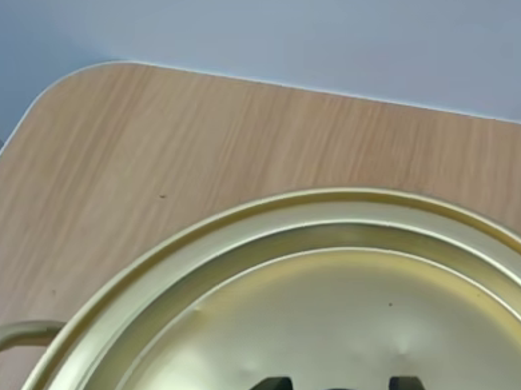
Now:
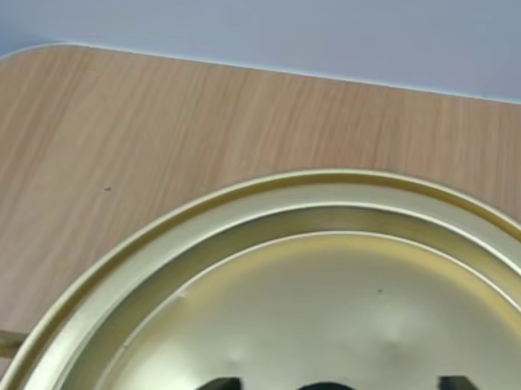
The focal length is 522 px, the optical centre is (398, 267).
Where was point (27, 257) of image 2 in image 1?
[90, 255]
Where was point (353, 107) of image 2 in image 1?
[388, 126]
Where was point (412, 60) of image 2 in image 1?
[445, 85]
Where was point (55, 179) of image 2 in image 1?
[116, 186]
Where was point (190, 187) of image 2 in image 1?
[237, 197]
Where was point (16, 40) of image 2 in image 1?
[85, 58]
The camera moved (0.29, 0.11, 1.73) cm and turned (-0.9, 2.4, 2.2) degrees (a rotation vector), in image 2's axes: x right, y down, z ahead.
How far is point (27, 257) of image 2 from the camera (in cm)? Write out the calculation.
Match in image 1: (90, 255)
Lens distortion: too large to triangulate
Depth by eye ≈ 22.2 cm
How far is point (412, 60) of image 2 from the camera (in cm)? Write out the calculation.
Match in image 1: (445, 85)
Lens distortion: small
Without the rotation = (445, 85) rotated by (0.9, -2.4, -2.2) degrees = (416, 75)
Disparity in y = 75 - 60 = 15 px
Pixels from centre = 75 - 267 = -192 px
Depth = (focal length × move down - pixels from centre × move ahead) / disparity = (522 × 0.11 - (-192) × 1.73) / 15 = (57.42 - (-332.16)) / 15 = 389.58 / 15 = 26.0 cm
